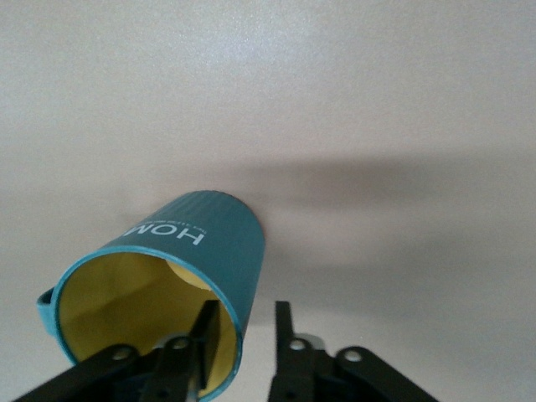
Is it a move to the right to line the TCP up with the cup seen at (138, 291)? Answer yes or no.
No.
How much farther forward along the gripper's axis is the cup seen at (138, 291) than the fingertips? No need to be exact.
0.03 m.
